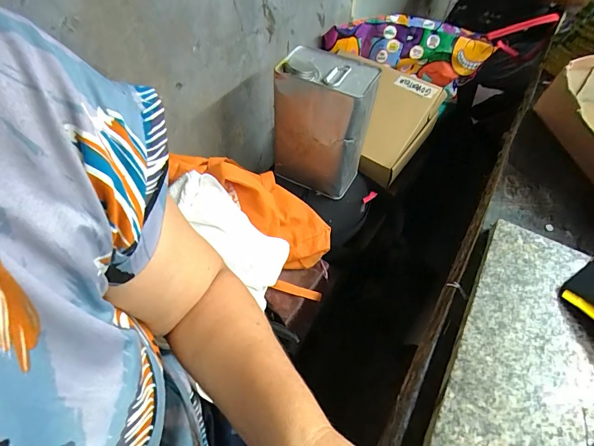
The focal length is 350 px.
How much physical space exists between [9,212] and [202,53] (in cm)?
49.9

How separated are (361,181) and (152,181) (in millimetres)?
586

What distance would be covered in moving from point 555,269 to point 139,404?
387 mm

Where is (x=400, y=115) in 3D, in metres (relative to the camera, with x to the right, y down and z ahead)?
(0.235, -0.244, 0.784)

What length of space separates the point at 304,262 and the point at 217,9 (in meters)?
0.43

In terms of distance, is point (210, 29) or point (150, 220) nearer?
point (150, 220)

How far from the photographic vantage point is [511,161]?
0.47 m

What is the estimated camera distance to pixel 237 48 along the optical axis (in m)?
0.62

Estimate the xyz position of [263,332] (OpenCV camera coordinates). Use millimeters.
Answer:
(-27, 87, 276)

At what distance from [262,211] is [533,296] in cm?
35.9

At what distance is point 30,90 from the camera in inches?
5.81

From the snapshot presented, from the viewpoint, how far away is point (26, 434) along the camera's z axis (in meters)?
0.16

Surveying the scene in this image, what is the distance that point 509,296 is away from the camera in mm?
328

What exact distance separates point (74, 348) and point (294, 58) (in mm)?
568

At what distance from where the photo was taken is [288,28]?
0.76 metres

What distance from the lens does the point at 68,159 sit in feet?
0.53

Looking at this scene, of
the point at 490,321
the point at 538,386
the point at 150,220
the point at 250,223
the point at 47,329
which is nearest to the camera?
the point at 47,329

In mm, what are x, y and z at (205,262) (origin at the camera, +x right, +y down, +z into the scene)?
(-79, 35, 301)

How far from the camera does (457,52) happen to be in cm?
78.8

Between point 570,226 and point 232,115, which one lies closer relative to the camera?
point 570,226

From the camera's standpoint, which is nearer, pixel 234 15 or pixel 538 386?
pixel 538 386

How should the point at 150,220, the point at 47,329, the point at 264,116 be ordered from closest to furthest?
the point at 47,329 < the point at 150,220 < the point at 264,116

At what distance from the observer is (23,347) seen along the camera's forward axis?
163 millimetres
